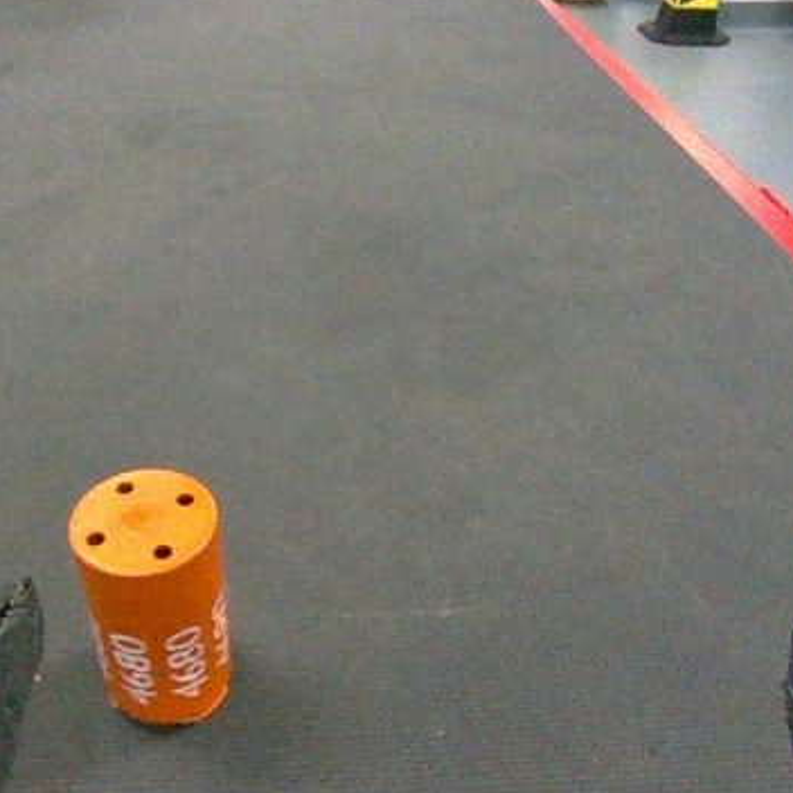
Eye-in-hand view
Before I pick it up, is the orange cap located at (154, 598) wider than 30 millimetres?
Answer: yes
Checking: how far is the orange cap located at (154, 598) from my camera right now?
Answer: The depth of the orange cap located at (154, 598) is 264 millimetres.
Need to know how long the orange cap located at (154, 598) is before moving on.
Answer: The longest side of the orange cap located at (154, 598) is approximately 89 millimetres.
